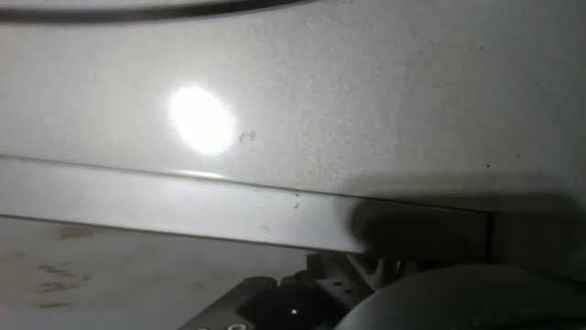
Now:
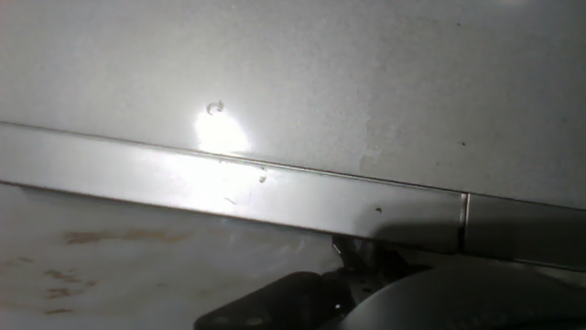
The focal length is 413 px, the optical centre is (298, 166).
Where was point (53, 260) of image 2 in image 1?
[47, 257]
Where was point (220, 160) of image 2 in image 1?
[255, 190]
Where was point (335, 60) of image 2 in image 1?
[364, 87]
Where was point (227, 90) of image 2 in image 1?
[258, 119]
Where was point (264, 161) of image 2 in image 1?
[296, 189]
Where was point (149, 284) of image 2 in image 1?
[148, 275]
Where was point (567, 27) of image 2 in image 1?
[582, 51]
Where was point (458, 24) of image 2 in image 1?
[481, 48]
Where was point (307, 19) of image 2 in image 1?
[335, 45]
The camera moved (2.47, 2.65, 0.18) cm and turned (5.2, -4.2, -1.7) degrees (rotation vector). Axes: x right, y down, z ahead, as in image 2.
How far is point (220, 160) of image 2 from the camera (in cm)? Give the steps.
Match in image 1: (255, 190)
Lens distortion: small
With the camera's turn undone = (255, 190) rotated by (-5.2, 4.2, 1.7) degrees = (284, 227)
Shift in y = 227 - 160 = 67 px
Pixels from centre = 227 - 166 = 61 px
Depth = (focal length * move down - pixels from centre * move ahead) / shift = (413 * 2.65 - 61 * 0.18) / 67 = (1094.45 - 10.98) / 67 = 1083.47 / 67 = 16.2 cm
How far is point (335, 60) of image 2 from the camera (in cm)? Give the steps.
Match in image 1: (364, 87)
Lens distortion: small
With the camera's turn undone = (364, 87) rotated by (-5.2, 4.2, 1.7) degrees = (396, 127)
Shift in y = 127 - 60 = 67 px
Pixels from centre = 127 - 166 = -39 px
Depth = (focal length * move down - pixels from centre * move ahead) / shift = (413 * 2.65 - (-39) * 0.18) / 67 = (1094.45 - (-7.02)) / 67 = 1101.47 / 67 = 16.4 cm
